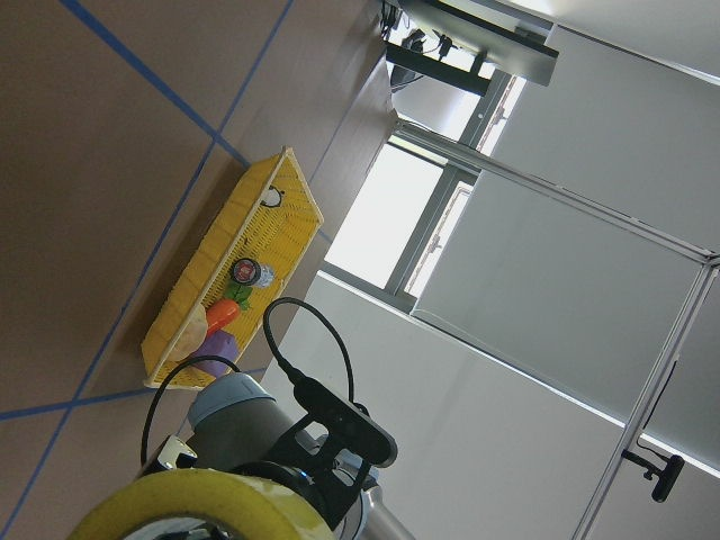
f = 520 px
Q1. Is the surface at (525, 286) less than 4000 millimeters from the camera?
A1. Yes.

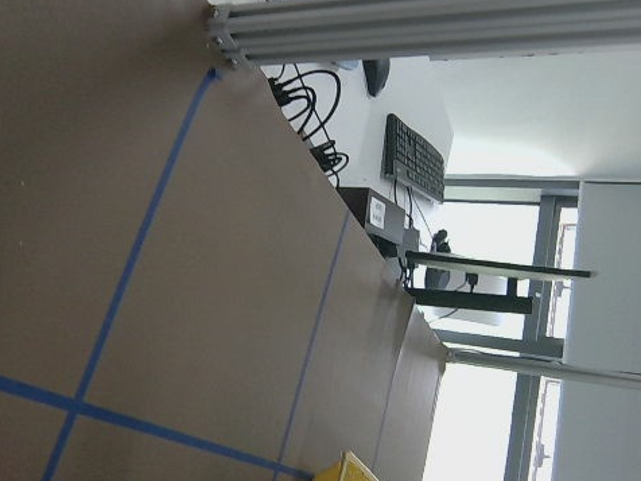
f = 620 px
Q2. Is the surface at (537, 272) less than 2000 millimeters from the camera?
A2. Yes.

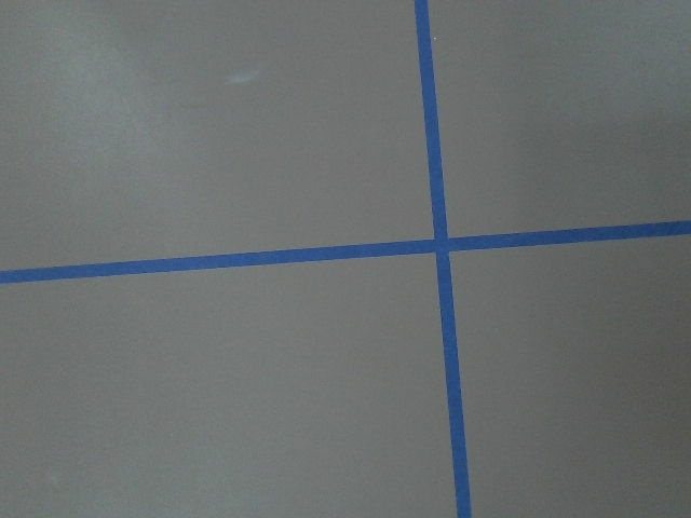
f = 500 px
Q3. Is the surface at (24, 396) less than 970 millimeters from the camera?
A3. Yes.

